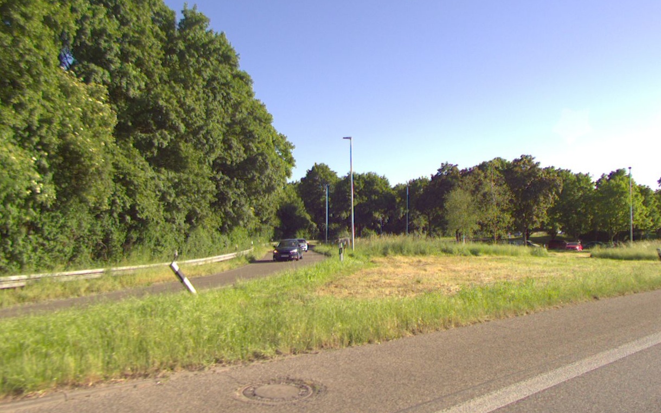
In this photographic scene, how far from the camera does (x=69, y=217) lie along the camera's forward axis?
19328 mm

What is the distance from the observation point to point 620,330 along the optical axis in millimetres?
8652

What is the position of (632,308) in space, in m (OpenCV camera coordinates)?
(6.23, 2.04, 11.24)

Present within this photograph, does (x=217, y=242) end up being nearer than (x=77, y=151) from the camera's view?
No

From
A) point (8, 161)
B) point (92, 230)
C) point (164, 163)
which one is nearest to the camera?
point (8, 161)

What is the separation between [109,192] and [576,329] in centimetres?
1789

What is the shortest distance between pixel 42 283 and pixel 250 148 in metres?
27.2

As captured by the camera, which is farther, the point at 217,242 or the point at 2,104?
the point at 217,242

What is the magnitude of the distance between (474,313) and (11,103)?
53.7 ft

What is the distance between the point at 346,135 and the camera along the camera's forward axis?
4042 cm

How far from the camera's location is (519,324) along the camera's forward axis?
9082 millimetres

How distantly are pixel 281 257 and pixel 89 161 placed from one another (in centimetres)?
1966

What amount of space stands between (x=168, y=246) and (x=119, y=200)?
657cm

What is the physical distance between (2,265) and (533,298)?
15849 mm

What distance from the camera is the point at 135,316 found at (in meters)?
6.30

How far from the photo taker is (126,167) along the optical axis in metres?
22.9

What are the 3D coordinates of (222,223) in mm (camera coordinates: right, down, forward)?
(-8825, 1349, 43555)

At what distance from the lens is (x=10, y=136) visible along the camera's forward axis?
16.3m

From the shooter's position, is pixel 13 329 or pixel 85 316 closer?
pixel 13 329

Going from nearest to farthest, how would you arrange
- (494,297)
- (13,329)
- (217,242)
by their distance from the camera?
(13,329) → (494,297) → (217,242)

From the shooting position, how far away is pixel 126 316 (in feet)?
20.3

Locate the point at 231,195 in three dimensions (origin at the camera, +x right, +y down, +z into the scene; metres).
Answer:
(-7.15, -0.73, 38.58)

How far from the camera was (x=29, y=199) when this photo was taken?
17.2 m
